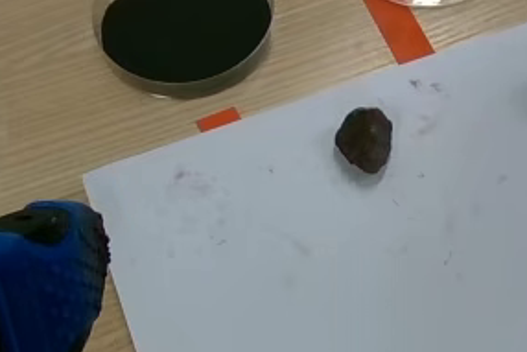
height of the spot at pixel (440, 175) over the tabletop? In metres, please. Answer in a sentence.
Its height is 0.000 meters.
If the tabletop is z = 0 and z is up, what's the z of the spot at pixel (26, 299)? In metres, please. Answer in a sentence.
Its height is 0.204 meters.
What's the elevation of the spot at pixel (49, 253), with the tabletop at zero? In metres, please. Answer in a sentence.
Its height is 0.203 meters.
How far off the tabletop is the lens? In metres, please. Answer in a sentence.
It's 0.292 meters up.
